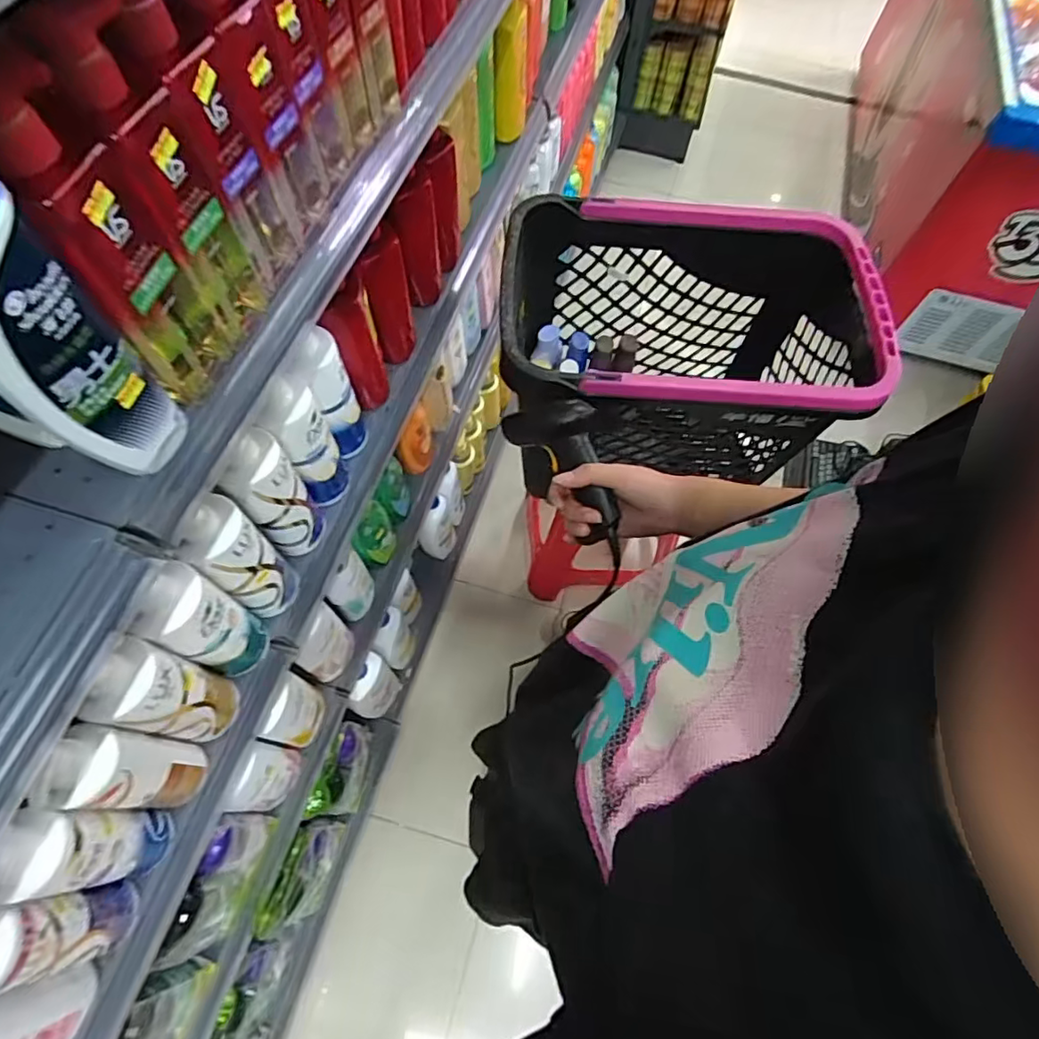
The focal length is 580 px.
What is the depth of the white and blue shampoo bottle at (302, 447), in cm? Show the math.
Opposite edges: (267, 384), (345, 490)
Actual size ~ 16.2 cm
Apparent size = sqrt((345 - 267)**2 + (490 - 384)**2) = 132 px
Distance from the camera = focal length * actual size / apparent size = 580 * 16.2 / 132 = 71.2 cm
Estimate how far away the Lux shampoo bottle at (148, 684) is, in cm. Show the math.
Opposite edges: (97, 672), (226, 731)
Actual size ~ 14.2 cm
Apparent size = sqrt((226 - 97)**2 + (731 - 672)**2) = 142 px
Distance from the camera = focal length * actual size / apparent size = 580 * 14.2 / 142 = 58.0 cm
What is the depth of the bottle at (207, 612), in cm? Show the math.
Opposite edges: (139, 590), (266, 650)
Actual size ~ 14.7 cm
Apparent size = sqrt((266 - 139)**2 + (650 - 590)**2) = 140 px
Distance from the camera = focal length * actual size / apparent size = 580 * 14.7 / 140 = 60.9 cm
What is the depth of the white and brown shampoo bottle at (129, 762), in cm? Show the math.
Opposite edges: (42, 769), (208, 769)
Actual size ~ 15.7 cm
Apparent size = 208 - 42 = 166 px
Distance from the camera = focal length * actual size / apparent size = 580 * 15.7 / 166 = 54.9 cm
